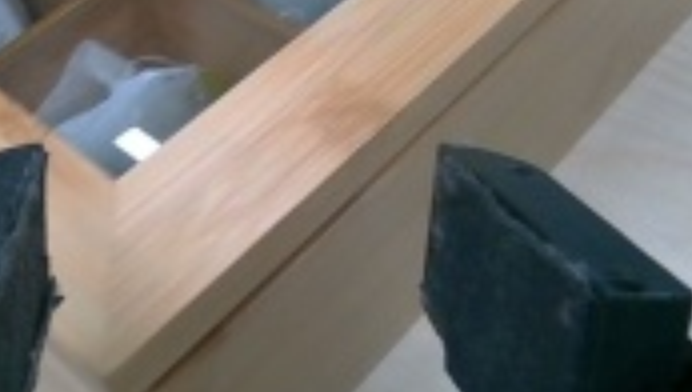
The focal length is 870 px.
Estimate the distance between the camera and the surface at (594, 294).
75 mm.
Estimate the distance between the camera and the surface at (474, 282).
93 mm.
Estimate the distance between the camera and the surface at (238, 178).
130 mm.
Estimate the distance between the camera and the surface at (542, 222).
86 mm.
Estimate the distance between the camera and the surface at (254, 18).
181 mm.
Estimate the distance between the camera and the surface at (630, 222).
242 mm.
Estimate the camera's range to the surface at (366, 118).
139 mm.
